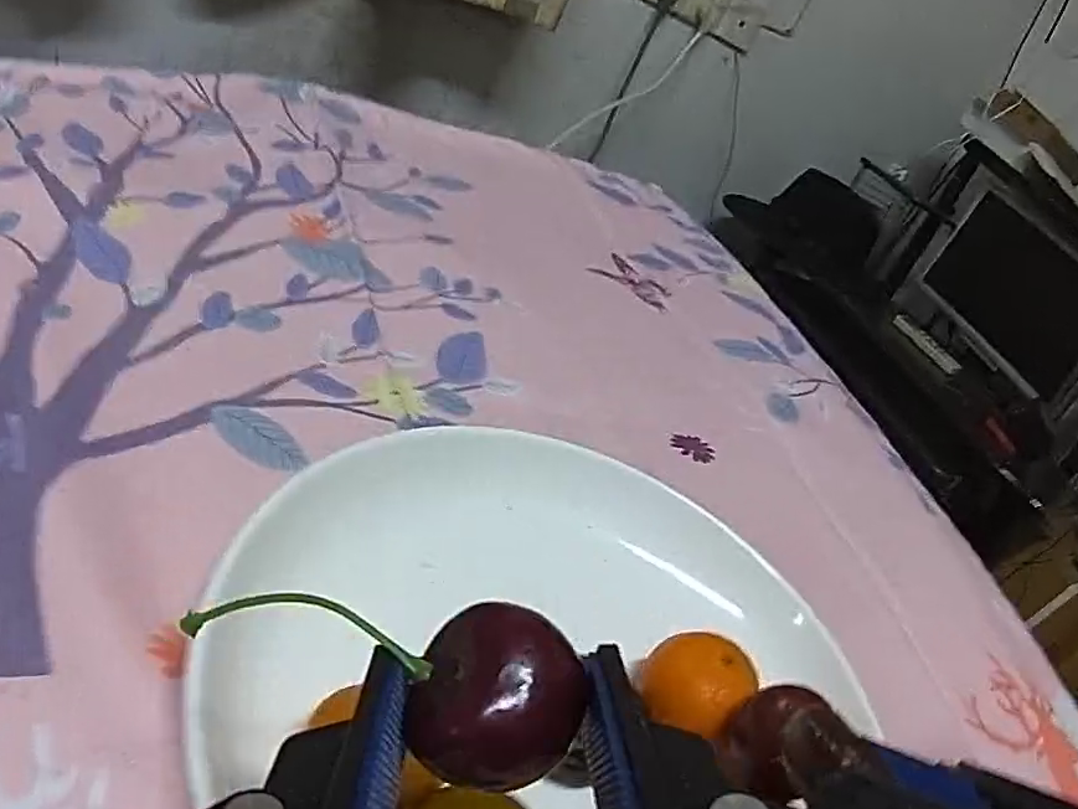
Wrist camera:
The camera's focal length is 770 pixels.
The dark fruit at (493,716) is approximately 2 cm in width.
The direct distance between the monitor at (1024,302) and the dark fruit at (493,716) works out to 157 cm.
The depth of the dark fruit at (493,716) is 11 cm.
Looking at the monitor at (1024,302) and the white plate, the camera sits closer to the white plate.
